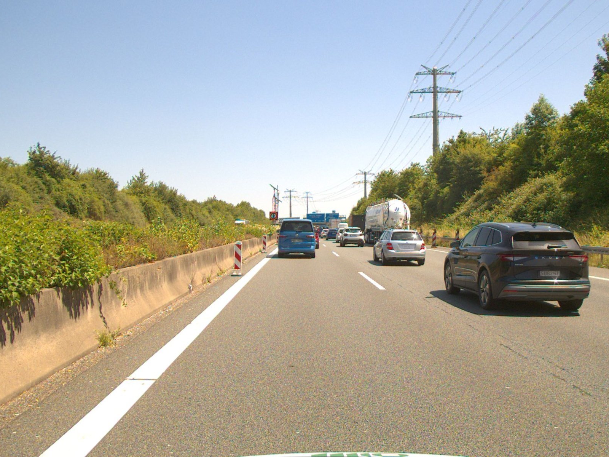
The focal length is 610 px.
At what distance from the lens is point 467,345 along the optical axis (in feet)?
26.0

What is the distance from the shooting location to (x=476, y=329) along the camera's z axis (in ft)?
30.2

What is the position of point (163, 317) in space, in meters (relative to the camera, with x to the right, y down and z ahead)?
(-2.35, 1.41, 10.34)

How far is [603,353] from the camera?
7439 mm

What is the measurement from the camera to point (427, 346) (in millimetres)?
7830

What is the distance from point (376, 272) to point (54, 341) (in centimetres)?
1465

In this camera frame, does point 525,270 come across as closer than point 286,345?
No

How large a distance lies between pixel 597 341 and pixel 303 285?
29.0 ft

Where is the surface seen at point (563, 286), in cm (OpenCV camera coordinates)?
(436, 93, 1019)

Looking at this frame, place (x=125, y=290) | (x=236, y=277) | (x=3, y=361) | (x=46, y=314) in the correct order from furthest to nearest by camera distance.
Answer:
(x=236, y=277) → (x=125, y=290) → (x=46, y=314) → (x=3, y=361)

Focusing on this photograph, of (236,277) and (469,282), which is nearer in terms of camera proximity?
(469,282)

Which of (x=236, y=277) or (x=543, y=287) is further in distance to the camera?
(x=236, y=277)

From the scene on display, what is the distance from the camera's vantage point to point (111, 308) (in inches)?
342

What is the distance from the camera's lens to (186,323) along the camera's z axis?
964cm

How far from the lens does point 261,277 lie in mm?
18695

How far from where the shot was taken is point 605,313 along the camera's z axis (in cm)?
1085

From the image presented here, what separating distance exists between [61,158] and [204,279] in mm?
63675

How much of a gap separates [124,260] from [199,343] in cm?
282

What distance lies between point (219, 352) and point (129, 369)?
1237 mm

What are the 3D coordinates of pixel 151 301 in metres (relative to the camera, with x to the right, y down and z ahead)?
(-2.65, 1.21, 10.79)

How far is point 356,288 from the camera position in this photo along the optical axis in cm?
1537

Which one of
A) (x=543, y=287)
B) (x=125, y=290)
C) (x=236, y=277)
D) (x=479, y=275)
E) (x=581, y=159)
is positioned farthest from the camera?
(x=581, y=159)

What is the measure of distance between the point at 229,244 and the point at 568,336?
1629 centimetres
